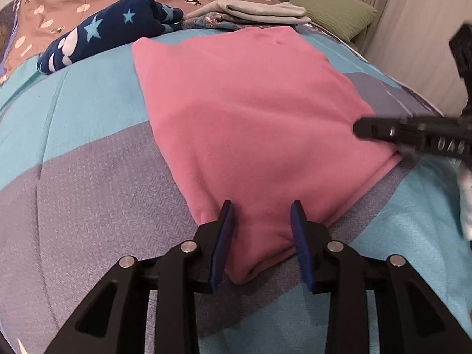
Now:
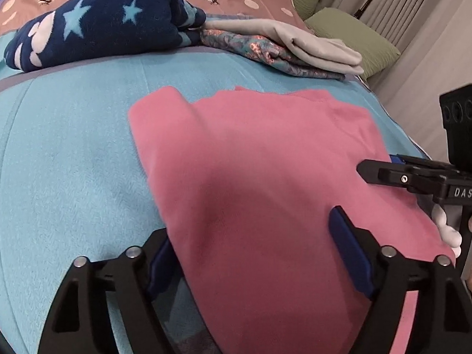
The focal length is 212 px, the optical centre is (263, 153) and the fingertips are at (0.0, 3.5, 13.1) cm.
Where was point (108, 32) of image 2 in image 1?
[116, 30]
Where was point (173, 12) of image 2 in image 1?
[155, 12]
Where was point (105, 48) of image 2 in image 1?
[115, 41]
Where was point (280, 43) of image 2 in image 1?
[222, 11]
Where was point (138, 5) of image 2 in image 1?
[132, 12]
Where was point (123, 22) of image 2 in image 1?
[125, 23]
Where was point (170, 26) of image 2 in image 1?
[153, 19]
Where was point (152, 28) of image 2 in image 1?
[142, 23]
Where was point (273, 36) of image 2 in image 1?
[218, 9]
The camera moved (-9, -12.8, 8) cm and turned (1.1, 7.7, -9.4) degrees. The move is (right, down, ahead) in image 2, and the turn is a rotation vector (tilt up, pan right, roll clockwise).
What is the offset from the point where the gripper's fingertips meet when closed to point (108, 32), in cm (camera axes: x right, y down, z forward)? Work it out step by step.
Same point in image 1: (116, 30)
Lens distortion: too large to triangulate
Depth ≈ 15.2 cm
Right of the camera ≈ -16.6 cm
Down from the camera ≈ -13.1 cm
Offset = (right, down, depth) − fingertips = (-16.6, -13.1, 15.2) − (0.0, 3.5, 13.1) = (-16.6, -16.6, 2.1) cm
If I closed now, would that point be between the fingertips? no
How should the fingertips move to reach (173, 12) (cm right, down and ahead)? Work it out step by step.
Same point in image 1: (155, 12)
Lens distortion: too large to triangulate
Depth ≈ 19.2 cm
Right of the camera ≈ -10.5 cm
Down from the camera ≈ -16.8 cm
Offset = (right, down, depth) − fingertips = (-10.5, -16.8, 19.2) − (0.0, 3.5, 13.1) = (-10.5, -20.3, 6.1) cm
If I closed now, would that point be between the fingertips? no
